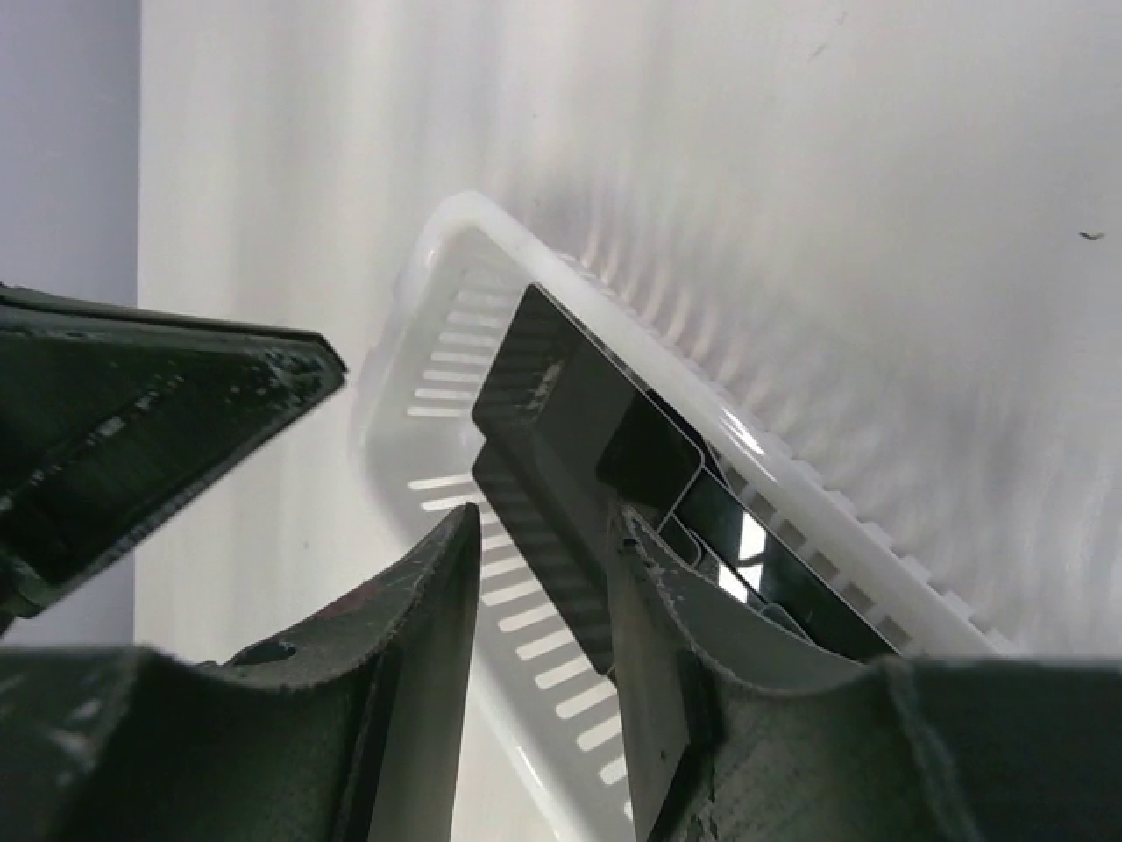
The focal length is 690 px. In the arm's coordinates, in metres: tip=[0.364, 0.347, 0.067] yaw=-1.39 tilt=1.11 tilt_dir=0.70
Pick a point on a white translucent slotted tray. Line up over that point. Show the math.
White translucent slotted tray: at (551, 709)
Spot straight below the gripper: (664, 507)
Error right in the image ≈ -0.020 m
Error up in the image ≈ -0.053 m
Image right, in the arm's axes = (cos(yaw), sin(yaw)) = (cos(-1.39), sin(-1.39)) = (0.180, -0.984)
Image up, in the arm's axes = (-sin(yaw), cos(yaw)) = (0.984, 0.180)
Move = error right * image right + error up * image up = -0.020 * (0.180, -0.984) + (-0.053) * (0.984, 0.180) = (-0.056, 0.010) m
New position = tip + move = (0.364, 0.347) + (-0.056, 0.010) = (0.308, 0.357) m
Length of the move = sqrt((-0.056)^2 + 0.010^2) = 0.057 m
Lined up before the move (within 0.02 m)? 0.057 >= 0.02, so no
